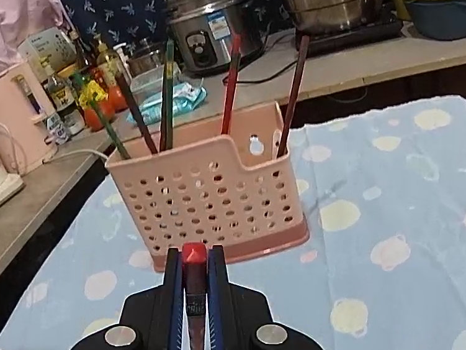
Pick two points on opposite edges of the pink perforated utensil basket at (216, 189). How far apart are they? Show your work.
Actual size: about 17.8 cm
Edge pixels: (131, 214), (292, 171)
Size in the image = sqrt((292 - 131)^2 + (214 - 171)^2) = 167 px
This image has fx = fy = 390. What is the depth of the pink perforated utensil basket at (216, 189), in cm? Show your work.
Distance = focal length * actual size / size in the image = 390 * 17.8 / 167 = 41.6 cm
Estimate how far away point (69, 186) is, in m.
0.719
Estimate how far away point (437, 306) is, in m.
0.263
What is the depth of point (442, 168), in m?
0.412
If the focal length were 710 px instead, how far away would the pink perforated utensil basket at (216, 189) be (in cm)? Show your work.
Distance = focal length * actual size / size in the image = 710 * 17.8 / 167 = 75.7 cm
